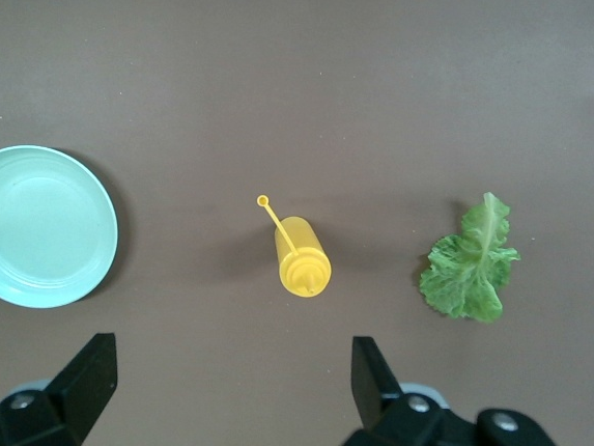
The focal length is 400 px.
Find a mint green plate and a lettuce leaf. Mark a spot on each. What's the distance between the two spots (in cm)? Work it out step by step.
Mint green plate: at (32, 220), depth ≈ 49.4 cm
Lettuce leaf: at (463, 279), depth ≈ 49.7 cm
Difference in the image plane ≈ 54.1 cm
Depth difference = 49.7 - 49.4 = 0.3 cm
Distance = √(difference in the image plane² + depth difference²) = √(54.1² + 0.3²) = 54.1 cm
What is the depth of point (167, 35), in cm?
46.5
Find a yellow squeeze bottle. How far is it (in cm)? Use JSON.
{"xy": [305, 267], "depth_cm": 35.5}
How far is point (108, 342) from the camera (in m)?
0.143
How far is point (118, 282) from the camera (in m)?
0.512
